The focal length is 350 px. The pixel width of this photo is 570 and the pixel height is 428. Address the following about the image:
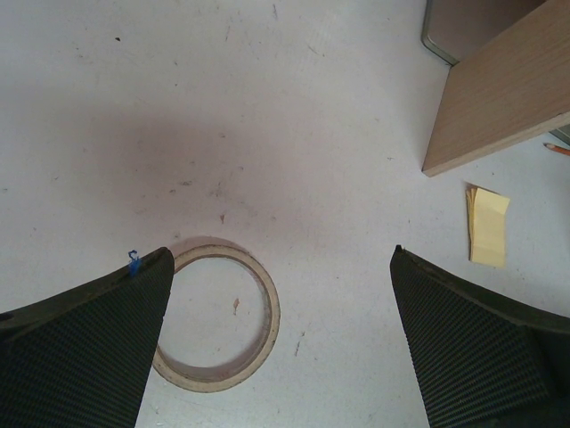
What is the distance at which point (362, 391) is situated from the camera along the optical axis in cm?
26.9

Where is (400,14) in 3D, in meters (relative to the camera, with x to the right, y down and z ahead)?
(0.127, -0.219, 0.382)

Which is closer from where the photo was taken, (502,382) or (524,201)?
(502,382)

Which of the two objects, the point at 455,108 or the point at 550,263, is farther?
the point at 550,263

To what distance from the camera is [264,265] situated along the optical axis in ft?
0.848

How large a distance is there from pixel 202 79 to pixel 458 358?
25.2cm

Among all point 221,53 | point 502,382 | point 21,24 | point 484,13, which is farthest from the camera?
point 484,13

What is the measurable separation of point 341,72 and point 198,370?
278 millimetres

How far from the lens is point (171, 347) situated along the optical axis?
22.1 cm

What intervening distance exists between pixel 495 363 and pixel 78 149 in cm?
24.4

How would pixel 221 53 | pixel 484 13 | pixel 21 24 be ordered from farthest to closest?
pixel 484 13 → pixel 221 53 → pixel 21 24

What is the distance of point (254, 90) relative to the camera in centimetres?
28.6

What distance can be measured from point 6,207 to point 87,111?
77 millimetres

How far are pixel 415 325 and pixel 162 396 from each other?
16.8cm

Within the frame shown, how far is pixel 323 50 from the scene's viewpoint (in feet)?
1.068

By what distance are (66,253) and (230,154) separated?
127 mm

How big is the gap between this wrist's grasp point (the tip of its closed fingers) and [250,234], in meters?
0.112

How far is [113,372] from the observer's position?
9.7cm

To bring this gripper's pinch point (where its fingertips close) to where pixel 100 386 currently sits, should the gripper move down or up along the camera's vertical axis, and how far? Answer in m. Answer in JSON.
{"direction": "down", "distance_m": 0.027}

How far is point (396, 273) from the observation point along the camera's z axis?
0.143 metres

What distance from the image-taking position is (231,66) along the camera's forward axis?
0.926 ft

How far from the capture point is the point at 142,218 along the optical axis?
0.757 ft

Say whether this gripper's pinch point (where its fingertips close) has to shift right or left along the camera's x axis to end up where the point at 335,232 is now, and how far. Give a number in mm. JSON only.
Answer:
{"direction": "right", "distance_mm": 43}

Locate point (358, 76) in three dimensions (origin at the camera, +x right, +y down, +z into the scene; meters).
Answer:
(0.071, -0.132, 0.336)

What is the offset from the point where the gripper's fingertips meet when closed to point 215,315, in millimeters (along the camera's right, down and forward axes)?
(-46, 51, 87)

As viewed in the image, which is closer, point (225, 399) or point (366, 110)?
point (225, 399)

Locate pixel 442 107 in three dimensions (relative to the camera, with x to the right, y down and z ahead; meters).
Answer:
(0.166, -0.112, 0.367)
